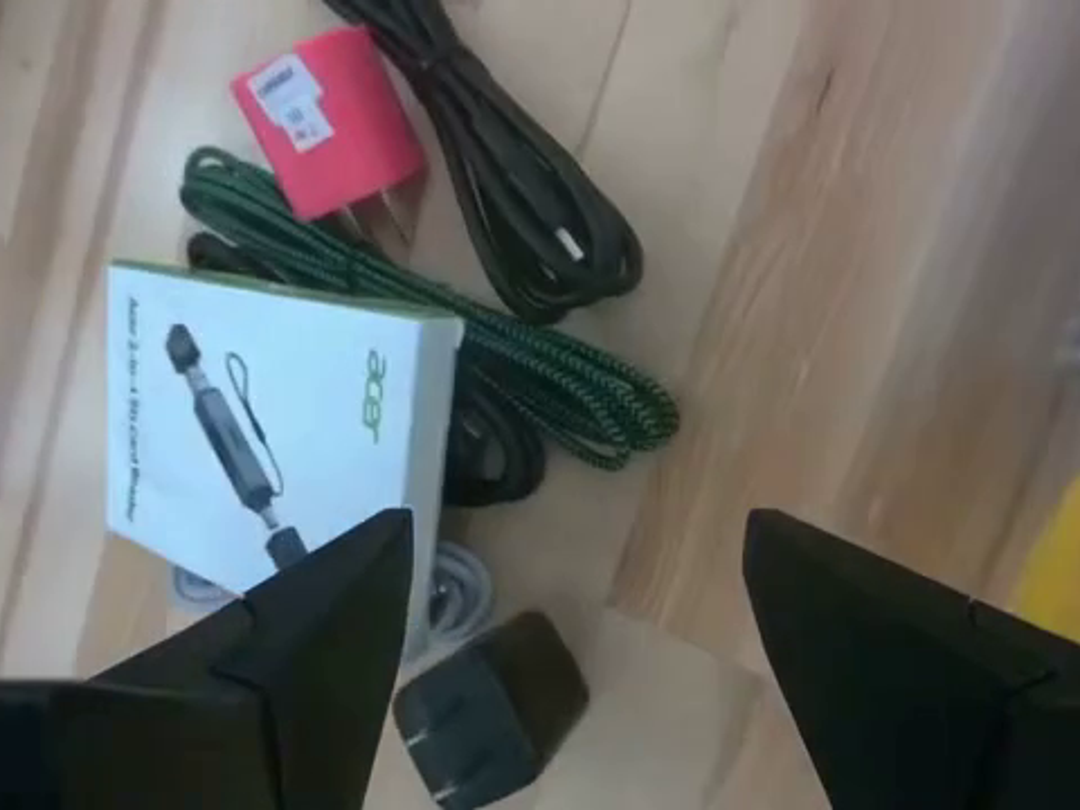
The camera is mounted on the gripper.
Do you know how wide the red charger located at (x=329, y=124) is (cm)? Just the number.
3.8
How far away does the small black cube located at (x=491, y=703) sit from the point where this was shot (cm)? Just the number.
16.6
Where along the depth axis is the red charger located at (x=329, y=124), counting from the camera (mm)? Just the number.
183
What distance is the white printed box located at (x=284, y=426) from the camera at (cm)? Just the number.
18.0
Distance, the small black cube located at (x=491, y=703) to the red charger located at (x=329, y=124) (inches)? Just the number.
5.7
